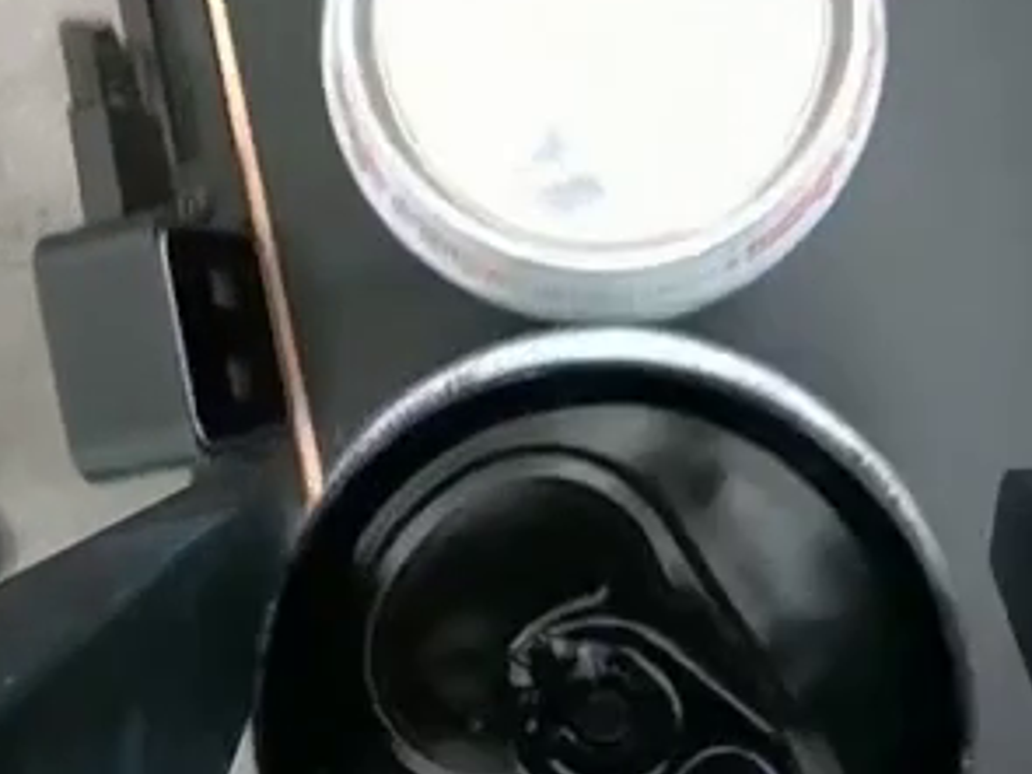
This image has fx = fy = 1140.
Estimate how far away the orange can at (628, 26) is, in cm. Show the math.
True size ≈ 6.3 cm
Endpoints: (323, 26), (886, 26)
Size in pixels = 886 − 323 = 563 px
Distance from the camera = focal length × true size ÷ size in pixels = 1140 × 6.3 ÷ 563 = 12.8 cm
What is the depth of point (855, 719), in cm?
8.3
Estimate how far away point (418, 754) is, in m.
0.084
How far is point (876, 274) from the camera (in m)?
0.241
